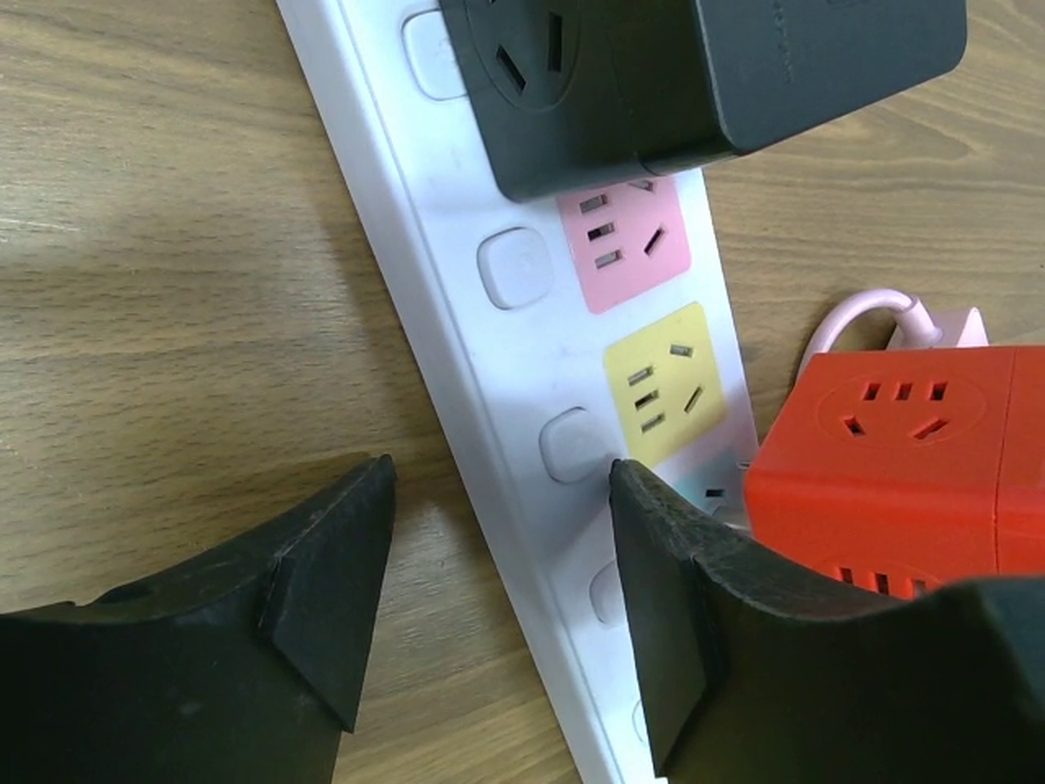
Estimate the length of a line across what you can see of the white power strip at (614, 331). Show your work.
Real size: about 7.9 cm
Edge pixels: (434, 402), (723, 289)
Apparent size = sqrt((723 - 434)^2 + (402 - 289)^2) = 310 px
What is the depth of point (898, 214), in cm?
25.3
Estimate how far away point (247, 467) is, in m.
0.138
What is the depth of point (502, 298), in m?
0.129
